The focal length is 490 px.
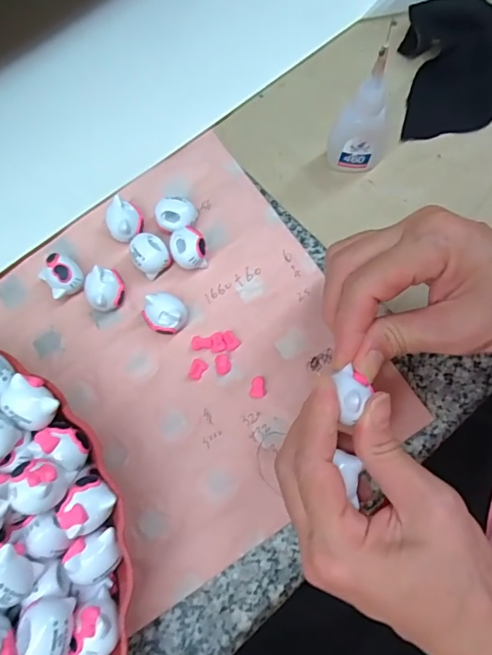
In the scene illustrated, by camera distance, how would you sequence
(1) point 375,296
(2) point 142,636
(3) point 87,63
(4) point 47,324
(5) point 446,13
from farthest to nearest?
(3) point 87,63, (5) point 446,13, (4) point 47,324, (2) point 142,636, (1) point 375,296

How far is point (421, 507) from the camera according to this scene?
0.642ft

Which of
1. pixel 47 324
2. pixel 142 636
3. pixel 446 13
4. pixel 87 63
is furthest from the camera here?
pixel 87 63

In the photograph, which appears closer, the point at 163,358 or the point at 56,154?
the point at 163,358

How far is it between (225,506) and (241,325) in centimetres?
10.6

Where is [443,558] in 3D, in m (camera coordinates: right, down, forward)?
(0.077, 0.090, 0.189)

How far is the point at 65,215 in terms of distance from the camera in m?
0.432

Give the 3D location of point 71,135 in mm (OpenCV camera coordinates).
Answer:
(-147, -162, 412)

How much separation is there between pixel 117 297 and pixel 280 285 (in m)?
0.101

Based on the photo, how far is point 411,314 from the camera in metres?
0.227

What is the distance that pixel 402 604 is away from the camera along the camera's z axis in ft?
0.625

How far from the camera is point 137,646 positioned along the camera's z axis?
0.254 meters

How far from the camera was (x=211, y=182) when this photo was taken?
33.1cm

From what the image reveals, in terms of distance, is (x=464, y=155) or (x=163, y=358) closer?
(x=163, y=358)

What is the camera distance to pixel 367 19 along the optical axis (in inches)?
14.36

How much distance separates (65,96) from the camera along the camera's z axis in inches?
15.60

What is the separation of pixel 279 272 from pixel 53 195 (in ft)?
0.768

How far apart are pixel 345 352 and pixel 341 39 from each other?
0.864ft

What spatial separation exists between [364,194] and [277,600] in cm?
25.2

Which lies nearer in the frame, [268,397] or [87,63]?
[268,397]

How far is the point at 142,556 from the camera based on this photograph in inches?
10.40

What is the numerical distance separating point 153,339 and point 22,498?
0.119 metres

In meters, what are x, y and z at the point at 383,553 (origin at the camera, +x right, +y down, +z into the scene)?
(0.054, 0.088, 0.190)
